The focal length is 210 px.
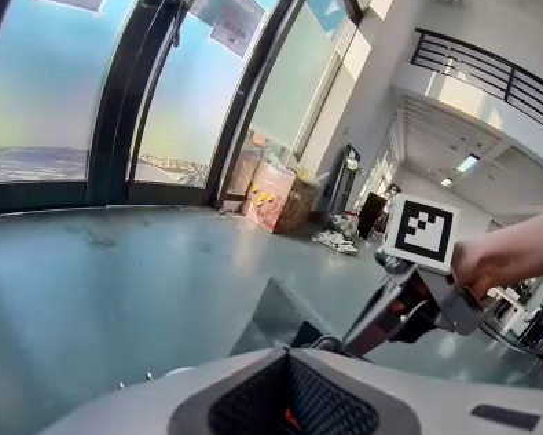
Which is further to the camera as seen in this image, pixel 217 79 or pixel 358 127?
pixel 358 127

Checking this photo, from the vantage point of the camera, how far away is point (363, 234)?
13.280 feet

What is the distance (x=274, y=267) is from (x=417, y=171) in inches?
257.66

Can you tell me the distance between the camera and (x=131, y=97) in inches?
36.15

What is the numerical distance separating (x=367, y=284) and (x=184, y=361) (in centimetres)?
141.1

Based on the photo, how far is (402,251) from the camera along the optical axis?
167mm

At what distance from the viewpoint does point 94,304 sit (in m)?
0.504

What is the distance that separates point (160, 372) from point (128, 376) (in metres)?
0.082

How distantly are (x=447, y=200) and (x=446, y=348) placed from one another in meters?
6.077

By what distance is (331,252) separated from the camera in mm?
1807

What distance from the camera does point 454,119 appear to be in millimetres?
2602

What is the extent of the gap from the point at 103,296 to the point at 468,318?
34.19 inches

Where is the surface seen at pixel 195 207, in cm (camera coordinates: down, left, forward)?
(-8.7, 57.7, 156.4)

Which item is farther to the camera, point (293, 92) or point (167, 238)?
point (293, 92)

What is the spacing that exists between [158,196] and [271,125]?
1.138 metres

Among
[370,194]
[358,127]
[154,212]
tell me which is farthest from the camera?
[370,194]

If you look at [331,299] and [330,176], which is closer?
[331,299]

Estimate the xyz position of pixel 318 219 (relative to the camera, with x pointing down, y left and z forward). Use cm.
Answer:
(1.9, -59.9, 263.4)

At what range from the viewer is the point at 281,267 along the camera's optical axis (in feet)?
3.913

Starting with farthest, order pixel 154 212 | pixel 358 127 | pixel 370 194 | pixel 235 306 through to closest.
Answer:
pixel 370 194
pixel 358 127
pixel 154 212
pixel 235 306

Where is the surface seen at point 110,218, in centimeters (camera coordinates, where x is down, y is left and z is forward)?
(-2.3, 85.1, 96.7)

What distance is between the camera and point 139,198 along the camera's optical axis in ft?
3.926

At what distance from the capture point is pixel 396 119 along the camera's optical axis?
3675 mm
